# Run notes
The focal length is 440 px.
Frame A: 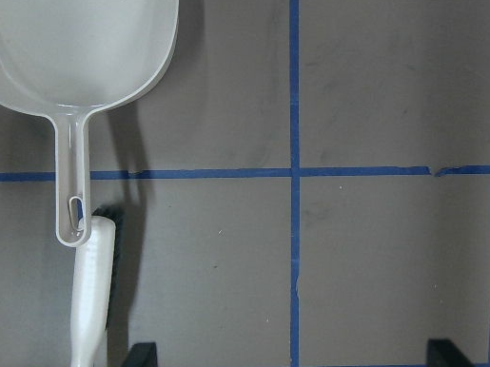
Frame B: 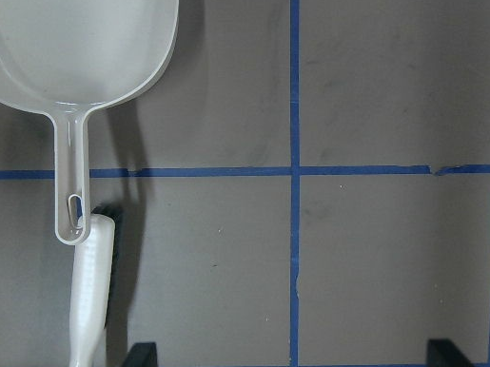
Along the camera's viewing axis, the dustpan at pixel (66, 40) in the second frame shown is 488mm out.
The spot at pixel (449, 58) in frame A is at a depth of 483mm.
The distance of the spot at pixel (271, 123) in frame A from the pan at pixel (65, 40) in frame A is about 242mm.
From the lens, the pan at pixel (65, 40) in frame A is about 489mm away.
